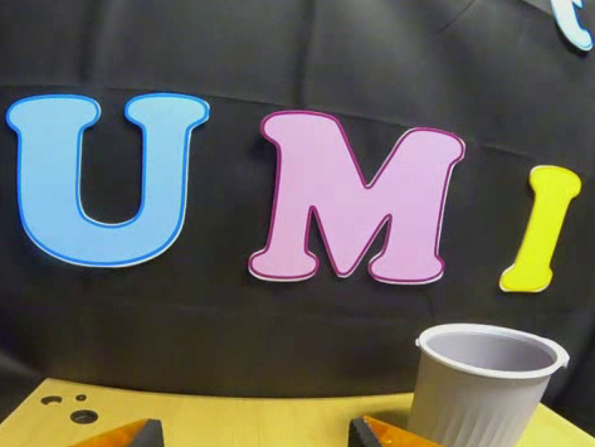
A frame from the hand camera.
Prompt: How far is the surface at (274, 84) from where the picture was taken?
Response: 62.1 centimeters.

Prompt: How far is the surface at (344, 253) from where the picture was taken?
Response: 67.8 centimeters.

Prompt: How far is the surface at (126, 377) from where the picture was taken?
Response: 65.6 centimeters.

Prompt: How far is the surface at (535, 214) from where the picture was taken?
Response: 75.0 centimeters.

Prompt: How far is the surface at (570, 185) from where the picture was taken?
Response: 75.7 centimeters.

